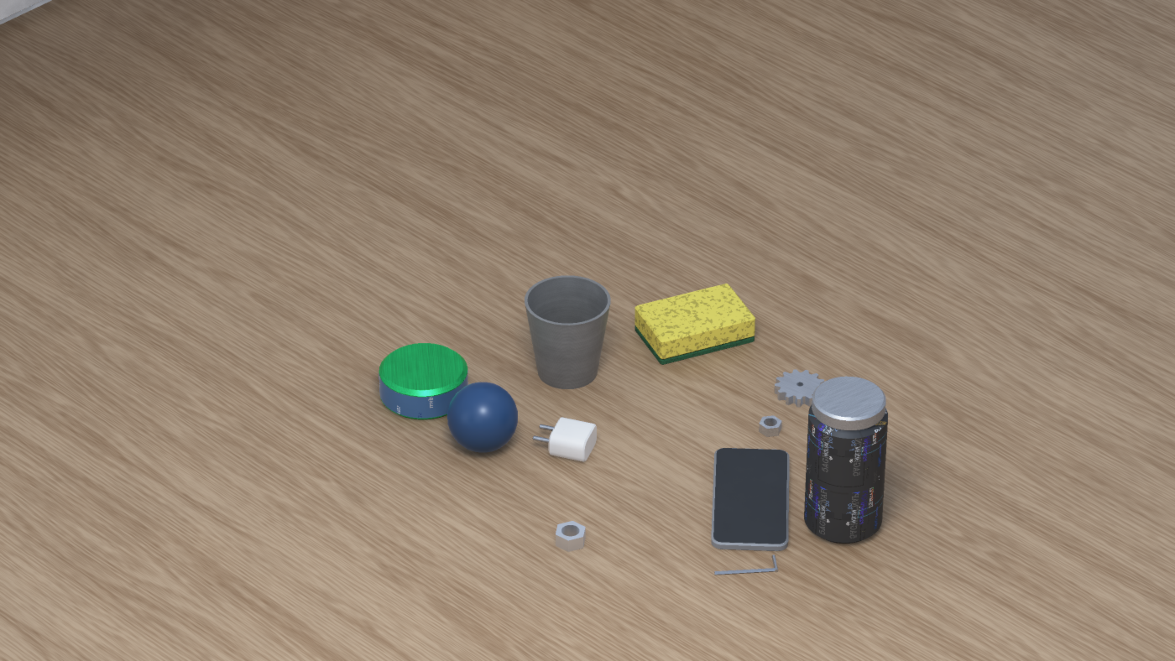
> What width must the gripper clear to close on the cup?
0.2ft
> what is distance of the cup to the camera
12.8ft
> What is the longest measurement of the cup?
0.4ft
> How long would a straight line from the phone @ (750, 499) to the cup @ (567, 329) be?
0.8ft
